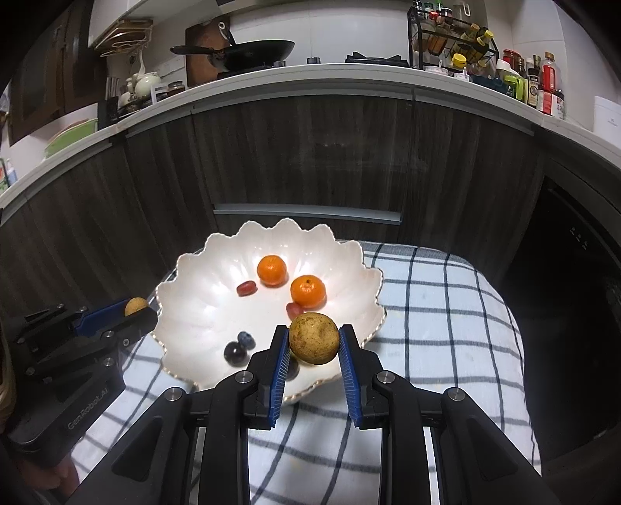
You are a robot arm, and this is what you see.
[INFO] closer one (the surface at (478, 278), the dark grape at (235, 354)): the dark grape at (235, 354)
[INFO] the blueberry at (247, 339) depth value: 10.5 inches
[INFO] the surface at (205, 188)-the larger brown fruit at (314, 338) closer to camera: the larger brown fruit at (314, 338)
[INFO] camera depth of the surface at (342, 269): 13.1 inches
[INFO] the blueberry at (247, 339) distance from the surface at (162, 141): 28.3 inches
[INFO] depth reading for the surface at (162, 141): 23.1 inches
